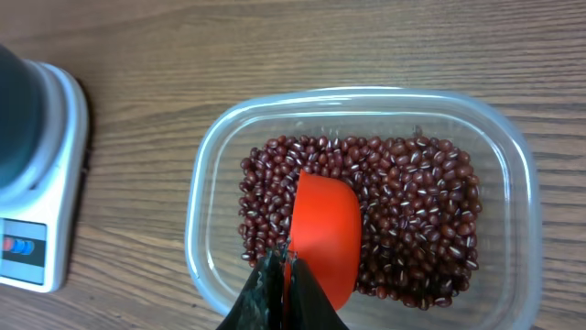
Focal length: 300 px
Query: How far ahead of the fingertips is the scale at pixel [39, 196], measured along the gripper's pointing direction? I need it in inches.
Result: Around 6.5 in.
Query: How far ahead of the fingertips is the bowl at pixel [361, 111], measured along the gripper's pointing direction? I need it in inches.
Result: Around 2.8 in.
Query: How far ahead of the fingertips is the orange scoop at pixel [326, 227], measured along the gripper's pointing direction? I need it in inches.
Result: Around 0.8 in.
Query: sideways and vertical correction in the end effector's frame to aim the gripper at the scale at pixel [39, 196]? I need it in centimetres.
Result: 23.6 cm left and 7.1 cm down.
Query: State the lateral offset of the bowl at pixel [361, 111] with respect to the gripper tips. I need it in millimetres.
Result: 34 mm right.
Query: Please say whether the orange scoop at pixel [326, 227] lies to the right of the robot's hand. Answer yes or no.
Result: Yes.
